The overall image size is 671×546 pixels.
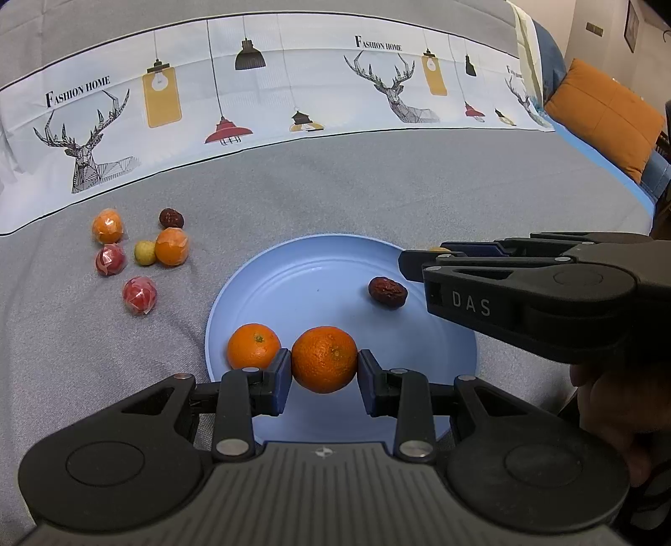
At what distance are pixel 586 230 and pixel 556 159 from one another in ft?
1.061

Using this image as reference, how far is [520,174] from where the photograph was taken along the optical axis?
1.585 ft

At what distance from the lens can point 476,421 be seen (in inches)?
2.59

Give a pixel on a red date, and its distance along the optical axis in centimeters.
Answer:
(387,292), 25.7 centimeters

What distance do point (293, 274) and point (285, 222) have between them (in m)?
0.083

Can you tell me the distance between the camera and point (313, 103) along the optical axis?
1.736ft

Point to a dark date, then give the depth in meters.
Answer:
[171, 217], 0.317 meters

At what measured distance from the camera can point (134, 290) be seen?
0.231 m

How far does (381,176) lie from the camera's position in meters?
0.414

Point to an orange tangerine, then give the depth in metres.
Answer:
(324, 359), 0.140 metres

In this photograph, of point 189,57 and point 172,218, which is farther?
point 189,57

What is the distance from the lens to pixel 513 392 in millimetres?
215

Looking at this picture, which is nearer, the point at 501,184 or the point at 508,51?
the point at 501,184

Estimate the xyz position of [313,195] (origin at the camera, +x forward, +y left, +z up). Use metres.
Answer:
(0.370, 0.015, 0.103)

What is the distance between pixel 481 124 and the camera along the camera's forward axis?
2.140 ft

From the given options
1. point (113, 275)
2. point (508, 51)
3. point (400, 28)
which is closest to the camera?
point (113, 275)

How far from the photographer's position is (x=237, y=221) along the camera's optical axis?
331mm

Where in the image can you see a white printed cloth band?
(294, 97)

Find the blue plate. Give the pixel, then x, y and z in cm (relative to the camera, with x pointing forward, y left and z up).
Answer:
(319, 286), at (27.3, 0.6, -0.6)

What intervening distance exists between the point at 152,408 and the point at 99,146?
0.527m

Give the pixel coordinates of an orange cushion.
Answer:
(608,118)

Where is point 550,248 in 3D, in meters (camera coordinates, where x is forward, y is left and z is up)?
(0.144, -0.127, 0.018)

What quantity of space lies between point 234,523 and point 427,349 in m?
0.221
